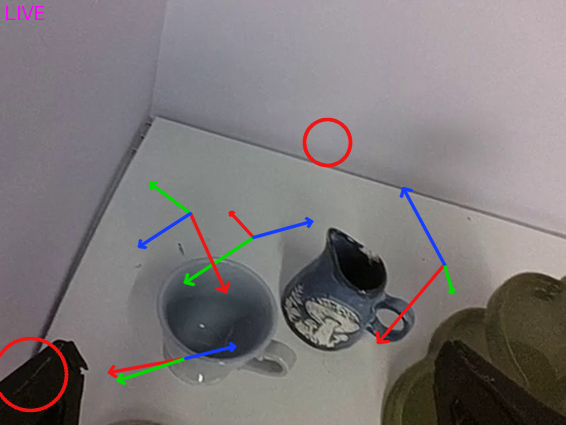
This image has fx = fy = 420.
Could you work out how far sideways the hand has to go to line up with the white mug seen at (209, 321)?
left by 1.7 inches

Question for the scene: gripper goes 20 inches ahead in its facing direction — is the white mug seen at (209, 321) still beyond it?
no

